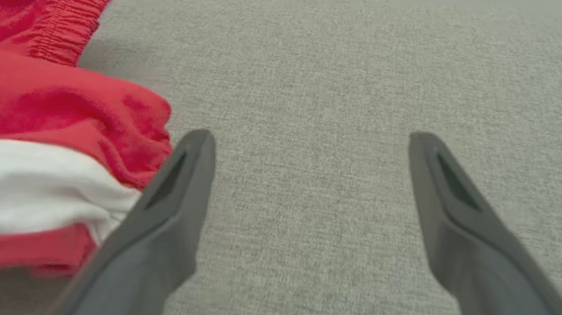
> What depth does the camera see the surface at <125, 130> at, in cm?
16.8cm
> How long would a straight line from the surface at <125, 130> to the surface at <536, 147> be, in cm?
18.9cm
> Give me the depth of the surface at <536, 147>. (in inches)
9.1in
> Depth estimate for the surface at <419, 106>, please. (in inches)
9.8in
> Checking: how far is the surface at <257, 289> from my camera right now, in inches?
6.9in
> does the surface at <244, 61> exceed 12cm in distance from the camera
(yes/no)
yes
